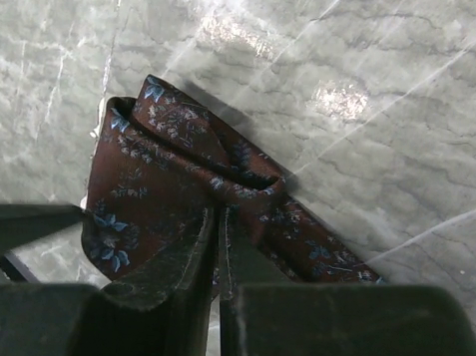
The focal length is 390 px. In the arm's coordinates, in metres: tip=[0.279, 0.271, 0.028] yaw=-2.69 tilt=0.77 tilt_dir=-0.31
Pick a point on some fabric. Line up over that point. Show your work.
Fabric: pixel (169, 161)
Spot straight below the gripper: (240, 202)
Offset right in the image ~ -0.011 m
Offset up in the image ~ 0.024 m
Image right, in the arm's axes = (cos(yaw), sin(yaw)) = (cos(-2.69), sin(-2.69)) = (-0.900, -0.436)
Image up, in the arm's axes = (-sin(yaw), cos(yaw)) = (0.436, -0.900)
Move = offset right * image right + offset up * image up = -0.011 * (-0.900, -0.436) + 0.024 * (0.436, -0.900) = (0.020, -0.017) m
Goal = tip + move = (0.279, 0.271) + (0.020, -0.017) = (0.299, 0.254) m
Distance to move = sqrt(0.020**2 + (-0.017)**2) = 0.026 m
Already lined up (within 0.02 m)? 0.026 >= 0.02, so no
